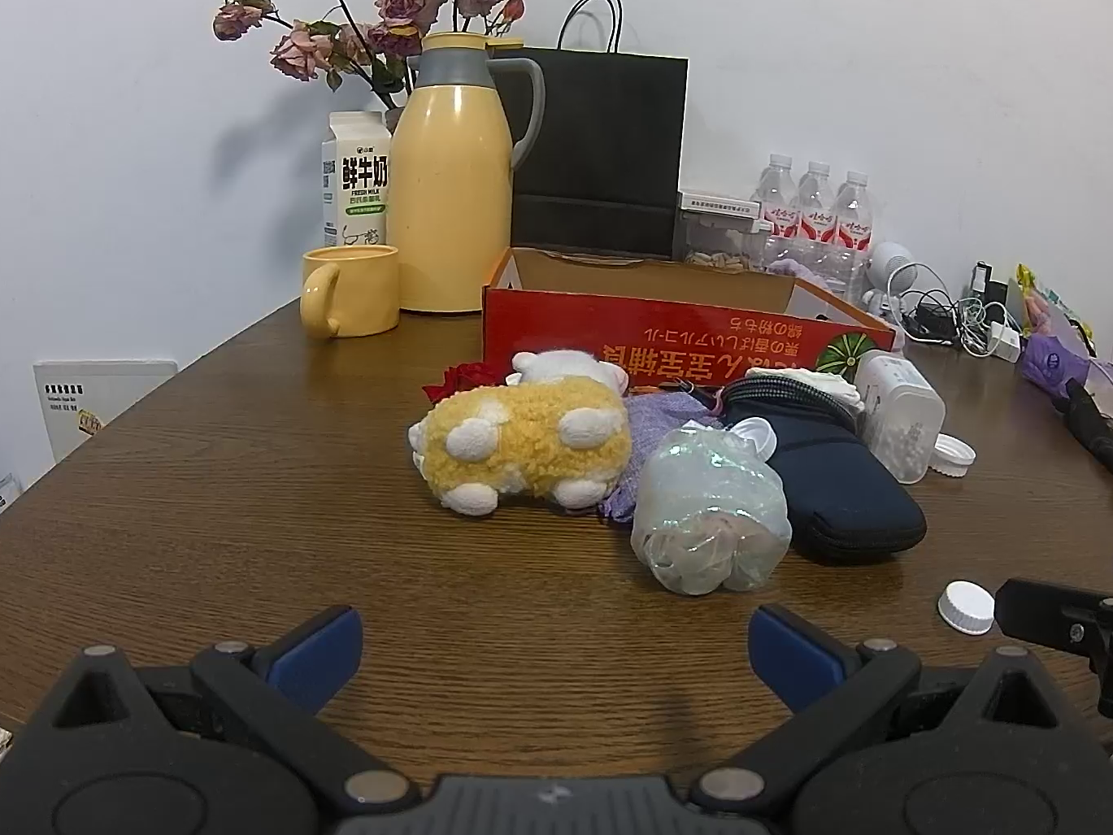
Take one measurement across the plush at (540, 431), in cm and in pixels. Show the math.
Real size ≈ 10.3 cm
Endpoints: (409, 441), (628, 425)
Size in the image = √((628 - 409)² + (441 - 425)²) = 220 px
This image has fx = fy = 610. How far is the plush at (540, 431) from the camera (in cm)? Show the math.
Distance = focal length × real size / size in the image = 610 × 10.3 / 220 = 28.6 cm
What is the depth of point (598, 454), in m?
0.27
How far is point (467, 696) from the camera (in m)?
0.19
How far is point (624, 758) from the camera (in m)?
0.17
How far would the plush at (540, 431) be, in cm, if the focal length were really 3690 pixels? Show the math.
Distance = focal length × real size / size in the image = 3690 × 10.3 / 220 = 172.8 cm
